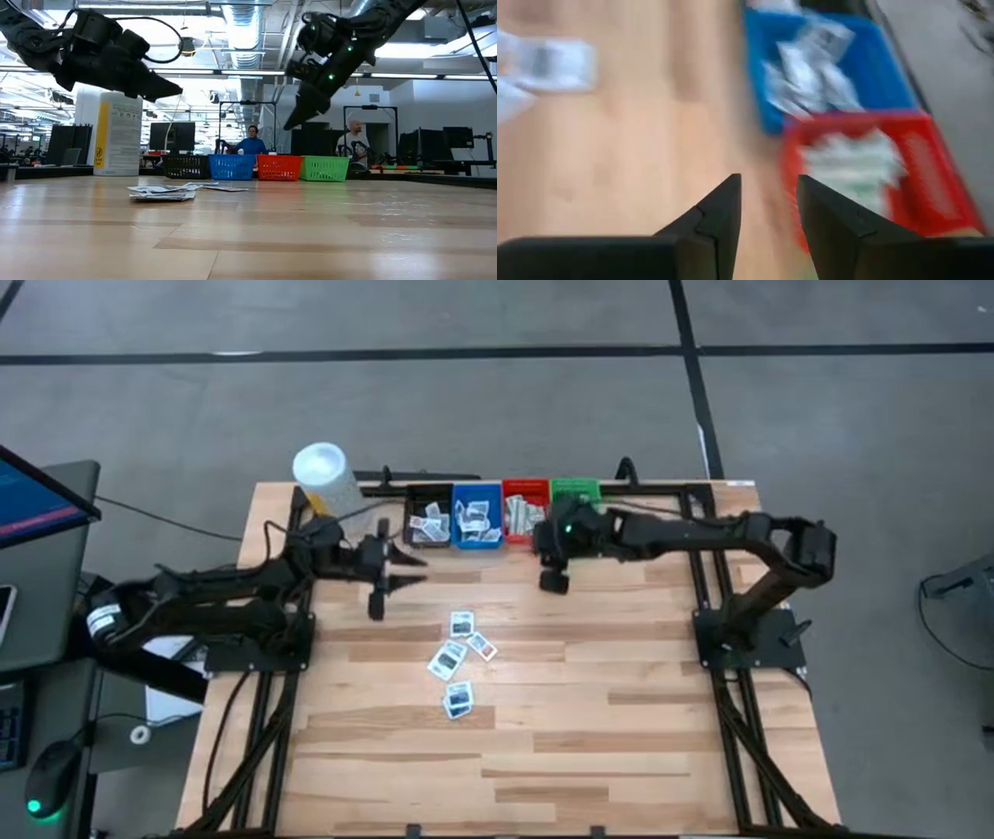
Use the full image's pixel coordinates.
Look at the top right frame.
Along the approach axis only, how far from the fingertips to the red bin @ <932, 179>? For the fingertips to be even with the red bin @ <932, 179>, the arm must advance 110mm.
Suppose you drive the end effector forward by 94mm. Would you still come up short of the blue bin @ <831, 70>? Yes.
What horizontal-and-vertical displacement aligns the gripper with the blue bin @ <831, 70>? Centering the claw on the blue bin @ <831, 70> means moving it 82mm to the right and 31mm up.
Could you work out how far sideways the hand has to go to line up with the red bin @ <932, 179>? Measured sideways from the fingers, the position of the red bin @ <932, 179> is 163mm to the right.
